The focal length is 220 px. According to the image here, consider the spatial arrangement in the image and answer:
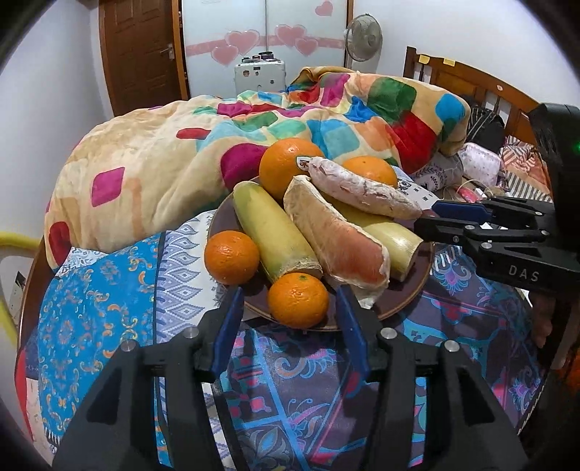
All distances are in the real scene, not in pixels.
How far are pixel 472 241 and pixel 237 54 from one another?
1985 millimetres

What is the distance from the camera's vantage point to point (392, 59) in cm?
118.2

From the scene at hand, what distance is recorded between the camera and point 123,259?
0.587ft

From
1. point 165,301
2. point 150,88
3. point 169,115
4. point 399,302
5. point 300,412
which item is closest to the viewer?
point 300,412

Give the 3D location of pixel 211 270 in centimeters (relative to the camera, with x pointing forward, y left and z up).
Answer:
(12.9, 4.8, -2.2)

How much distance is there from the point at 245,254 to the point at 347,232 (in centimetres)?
6.2

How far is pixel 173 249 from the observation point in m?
0.19

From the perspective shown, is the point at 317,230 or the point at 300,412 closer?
the point at 300,412

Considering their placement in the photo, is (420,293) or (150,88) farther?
(150,88)

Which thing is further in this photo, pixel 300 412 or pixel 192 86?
pixel 192 86

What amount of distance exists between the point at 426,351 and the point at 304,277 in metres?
0.07

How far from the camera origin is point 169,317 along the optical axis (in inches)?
5.53

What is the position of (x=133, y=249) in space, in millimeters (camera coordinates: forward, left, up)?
(191, 165, -17)

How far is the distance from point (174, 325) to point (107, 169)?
437 mm

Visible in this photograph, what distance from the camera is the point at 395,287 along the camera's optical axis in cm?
14.3

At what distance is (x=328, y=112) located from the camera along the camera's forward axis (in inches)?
21.08

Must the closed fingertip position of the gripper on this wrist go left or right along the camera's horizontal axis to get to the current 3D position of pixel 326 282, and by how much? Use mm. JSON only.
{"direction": "right", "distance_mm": 26}

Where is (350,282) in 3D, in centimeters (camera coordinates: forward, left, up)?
(13.1, -3.7, -3.0)

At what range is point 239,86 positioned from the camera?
1.29 m

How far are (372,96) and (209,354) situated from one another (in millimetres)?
719

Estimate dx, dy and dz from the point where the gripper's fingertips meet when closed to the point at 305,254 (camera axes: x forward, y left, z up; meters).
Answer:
(0.007, -0.009, 0.022)

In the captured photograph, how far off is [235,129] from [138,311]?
1.231ft

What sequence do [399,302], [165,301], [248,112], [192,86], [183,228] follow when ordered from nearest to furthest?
[399,302]
[165,301]
[183,228]
[248,112]
[192,86]

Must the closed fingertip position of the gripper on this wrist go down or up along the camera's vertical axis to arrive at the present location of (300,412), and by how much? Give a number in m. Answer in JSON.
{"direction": "down", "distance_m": 0.070}

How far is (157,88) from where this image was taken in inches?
65.33

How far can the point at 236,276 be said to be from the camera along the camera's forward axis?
0.13m

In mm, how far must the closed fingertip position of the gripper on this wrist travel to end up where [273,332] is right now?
35
